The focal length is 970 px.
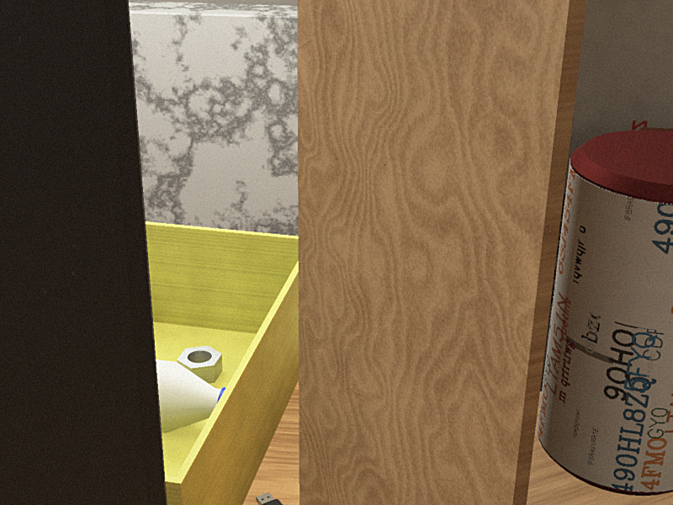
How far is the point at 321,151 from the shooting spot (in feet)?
1.228

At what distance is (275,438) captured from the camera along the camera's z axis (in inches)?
34.39

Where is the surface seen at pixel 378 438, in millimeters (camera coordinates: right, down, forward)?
(16, 72, 373)

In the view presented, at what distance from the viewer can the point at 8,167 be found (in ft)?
1.371

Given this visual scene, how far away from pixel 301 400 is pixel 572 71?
9.74 inches

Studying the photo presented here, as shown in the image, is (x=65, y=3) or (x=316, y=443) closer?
(x=65, y=3)

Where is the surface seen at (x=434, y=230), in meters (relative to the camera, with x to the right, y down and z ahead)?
(0.031, -0.007, 0.305)

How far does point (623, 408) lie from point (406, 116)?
129 millimetres

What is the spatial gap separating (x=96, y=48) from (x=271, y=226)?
2373 mm

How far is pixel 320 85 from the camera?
1.198 ft

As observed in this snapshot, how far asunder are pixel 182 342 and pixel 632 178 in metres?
0.764

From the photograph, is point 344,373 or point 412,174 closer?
point 412,174

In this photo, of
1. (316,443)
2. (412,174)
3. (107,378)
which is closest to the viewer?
(412,174)

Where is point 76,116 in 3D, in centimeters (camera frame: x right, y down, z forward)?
(-11.1, -5.8, 41.2)

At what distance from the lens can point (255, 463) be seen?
32.24 inches

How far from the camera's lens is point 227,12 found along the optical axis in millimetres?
2556

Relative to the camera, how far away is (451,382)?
0.312m

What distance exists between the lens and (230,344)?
1017 millimetres

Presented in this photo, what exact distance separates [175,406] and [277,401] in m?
0.094

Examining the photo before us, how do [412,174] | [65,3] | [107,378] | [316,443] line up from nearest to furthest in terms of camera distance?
[412,174]
[65,3]
[316,443]
[107,378]

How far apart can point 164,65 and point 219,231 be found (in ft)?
5.604

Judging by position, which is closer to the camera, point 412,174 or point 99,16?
point 412,174

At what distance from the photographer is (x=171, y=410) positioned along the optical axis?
2.759 ft
